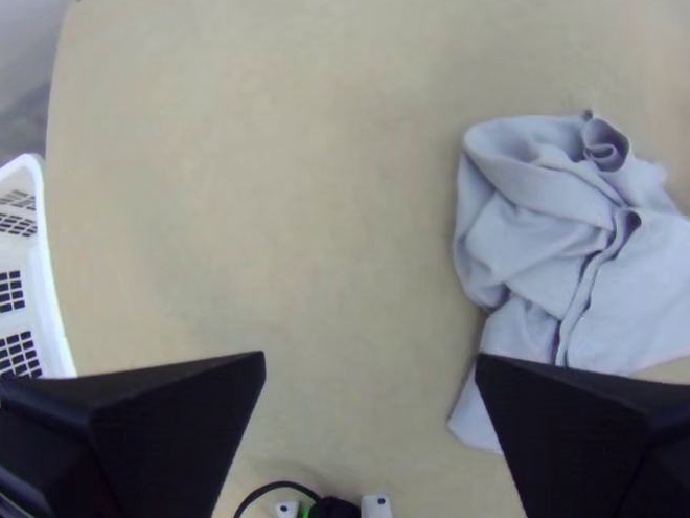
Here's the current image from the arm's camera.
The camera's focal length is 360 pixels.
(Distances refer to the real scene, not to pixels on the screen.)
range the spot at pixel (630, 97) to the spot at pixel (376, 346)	367 mm
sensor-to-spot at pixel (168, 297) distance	294 mm
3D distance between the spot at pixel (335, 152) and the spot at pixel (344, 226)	60 mm
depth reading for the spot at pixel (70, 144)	289 mm
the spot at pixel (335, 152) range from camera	280 mm
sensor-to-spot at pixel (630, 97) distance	263 mm
